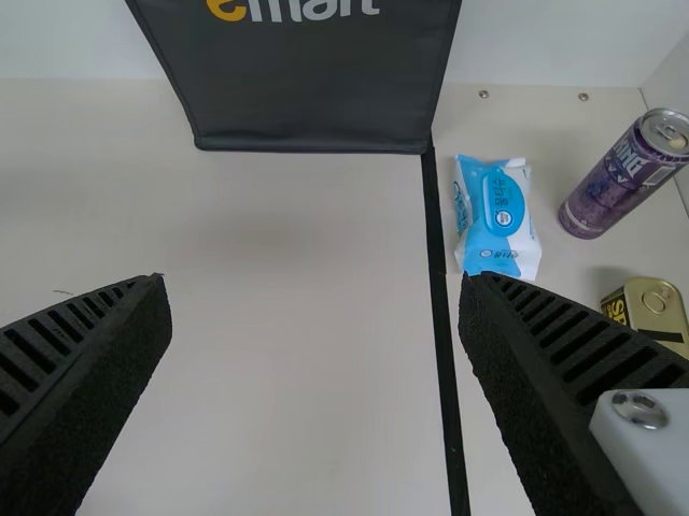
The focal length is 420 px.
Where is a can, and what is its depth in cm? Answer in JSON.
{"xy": [619, 188], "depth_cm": 40.8}
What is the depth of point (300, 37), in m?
0.392
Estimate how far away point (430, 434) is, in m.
0.401
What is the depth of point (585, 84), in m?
0.604
